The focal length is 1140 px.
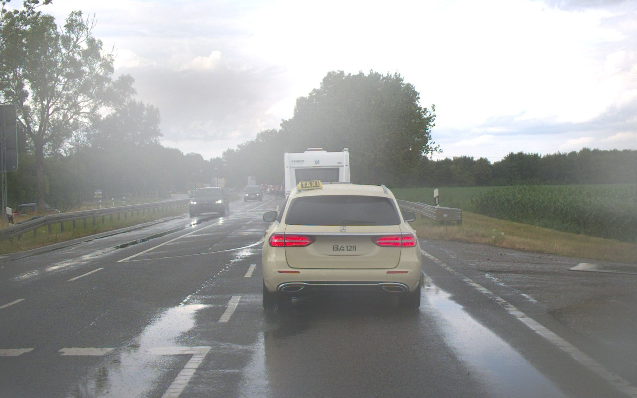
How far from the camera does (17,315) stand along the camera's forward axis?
1349 centimetres

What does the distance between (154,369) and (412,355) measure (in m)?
2.30

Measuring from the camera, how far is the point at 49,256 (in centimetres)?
2611

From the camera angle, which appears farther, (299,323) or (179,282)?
(179,282)

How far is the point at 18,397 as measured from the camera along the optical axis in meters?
8.06

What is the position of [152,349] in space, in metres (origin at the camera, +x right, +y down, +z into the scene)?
(-1.48, 1.39, 10.26)

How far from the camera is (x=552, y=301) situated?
14220 millimetres

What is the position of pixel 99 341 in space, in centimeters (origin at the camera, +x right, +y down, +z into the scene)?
(-207, 139, 1087)

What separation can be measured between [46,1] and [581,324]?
120ft

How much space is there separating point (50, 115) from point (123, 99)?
13.2 feet

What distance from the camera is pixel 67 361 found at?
966 cm

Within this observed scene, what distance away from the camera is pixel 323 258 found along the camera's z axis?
12.3 meters

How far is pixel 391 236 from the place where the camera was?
1232 centimetres

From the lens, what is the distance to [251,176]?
12.2m

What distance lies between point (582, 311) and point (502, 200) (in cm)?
5362

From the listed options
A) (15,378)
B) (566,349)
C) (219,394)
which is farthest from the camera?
(566,349)

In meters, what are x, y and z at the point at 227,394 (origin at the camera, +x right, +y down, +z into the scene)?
(-0.64, 1.42, 8.14)

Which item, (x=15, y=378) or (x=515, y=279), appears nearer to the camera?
(x=15, y=378)

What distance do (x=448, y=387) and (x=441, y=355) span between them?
1.47 m

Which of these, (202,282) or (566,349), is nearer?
(566,349)

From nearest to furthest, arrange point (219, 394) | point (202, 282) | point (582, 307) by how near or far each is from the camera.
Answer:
1. point (219, 394)
2. point (582, 307)
3. point (202, 282)

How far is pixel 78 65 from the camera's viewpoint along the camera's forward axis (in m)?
56.7

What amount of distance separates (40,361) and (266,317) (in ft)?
11.1
